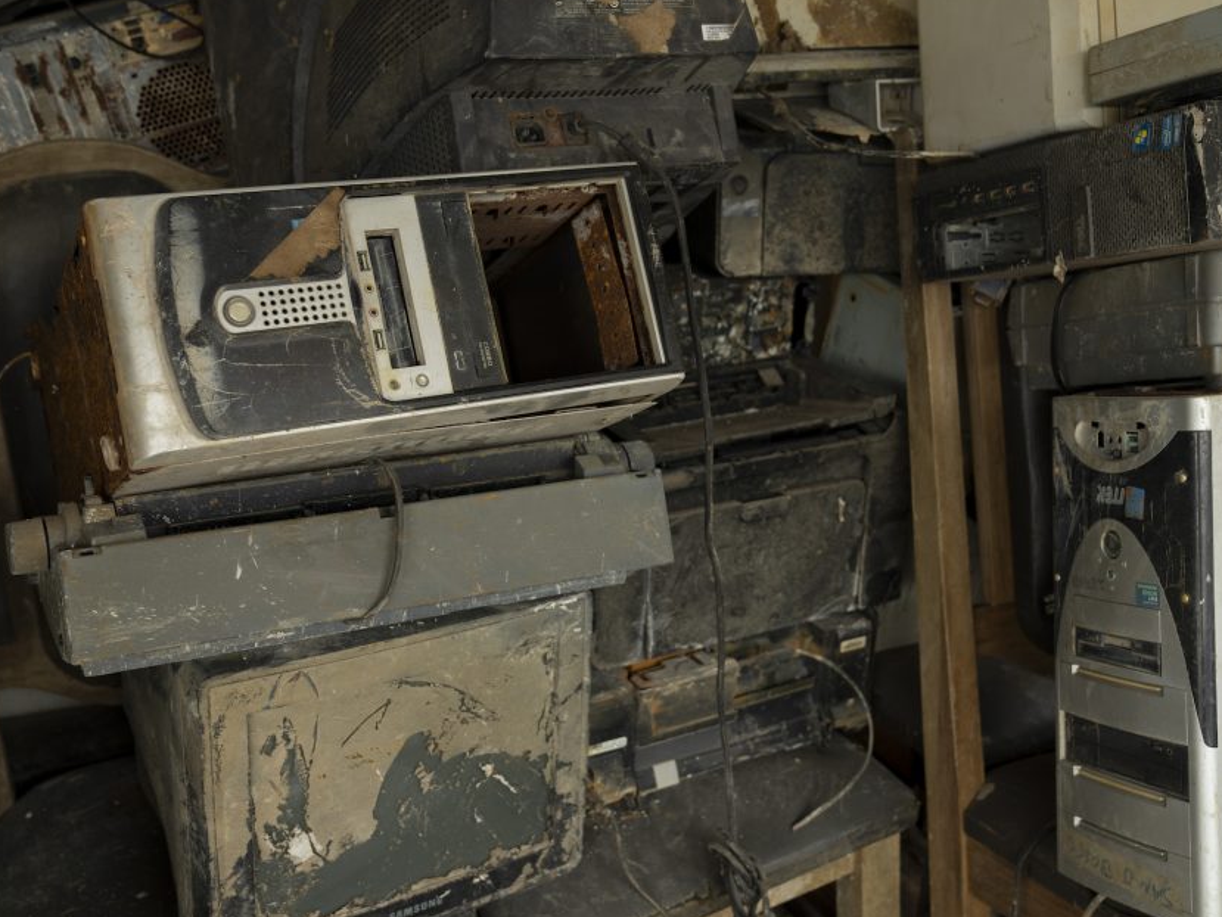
### Measure the wooden beam at (938, 581) to the wooden post at (994, 493), straight line.
91 millimeters

### What's the depth of the wooden post at (994, 493) in this frame?
1172 millimeters

